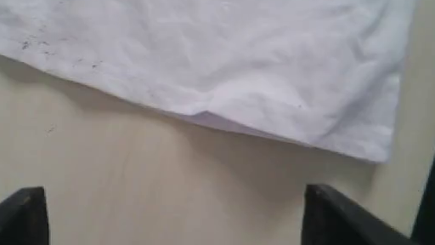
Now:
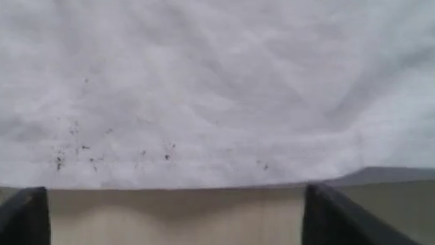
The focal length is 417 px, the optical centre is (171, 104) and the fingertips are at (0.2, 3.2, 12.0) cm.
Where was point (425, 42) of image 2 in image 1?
[269, 57]
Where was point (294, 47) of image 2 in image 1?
[196, 32]
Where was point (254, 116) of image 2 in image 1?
[157, 63]
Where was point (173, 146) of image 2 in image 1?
[100, 61]
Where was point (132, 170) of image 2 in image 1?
[70, 68]
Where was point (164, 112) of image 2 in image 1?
[103, 41]
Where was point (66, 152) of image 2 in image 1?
[32, 40]
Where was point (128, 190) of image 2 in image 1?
[63, 79]
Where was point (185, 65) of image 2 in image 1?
[127, 18]
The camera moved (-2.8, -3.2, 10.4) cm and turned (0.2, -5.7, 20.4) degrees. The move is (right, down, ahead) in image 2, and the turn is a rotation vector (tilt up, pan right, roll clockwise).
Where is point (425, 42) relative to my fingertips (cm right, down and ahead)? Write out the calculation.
In image 1: (269, 57)
Lens distortion: small
Without the rotation = (269, 57) rotated by (-0.2, 5.7, -20.4) degrees = (290, 18)
Shift in x = 290 - 425 = -135 px
Pixels from centre = 290 - 171 = 119 px
Depth = (focal length * move right - pixels from centre * move ahead) / shift = (417 * (-2.8) - 119 * 10.4) / (-135) = (-1167.6 - 1237.6) / (-135) = -2405.2 / (-135) = 17.8 cm
Right of the camera ~ 10.6 cm
Down from the camera ~ -2.6 cm
From the fingertips = (right, down, depth) - fingertips = (10.6, -2.6, 17.8) - (0.2, 3.2, 12.0) = (10.4, -5.8, 5.8) cm
Between the fingers? no
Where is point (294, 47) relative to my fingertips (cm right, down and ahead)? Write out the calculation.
In image 1: (196, 32)
Lens distortion: small
Without the rotation = (196, 32) rotated by (-0.2, 5.7, -20.4) degrees = (210, 21)
Shift in x = 210 - 294 = -84 px
Pixels from centre = 210 - 171 = 39 px
Depth = (focal length * move right - pixels from centre * move ahead) / shift = (417 * (-2.8) - 39 * 10.4) / (-84) = (-1167.6 - 405.6) / (-84) = -1573.2 / (-84) = 18.7 cm
Right of the camera = (x - centre x) * depth / focal length = (294 - 171) * 18.7 / 417 = 5.5 cm
Down from the camera = (y - centre y) * depth / focal length = (47 - 104) * 18.7 / 417 = -2.6 cm
From the fingertips = (right, down, depth) - fingertips = (5.5, -2.6, 18.7) - (0.2, 3.2, 12.0) = (5.3, -5.8, 6.7) cm
Between the fingers? no
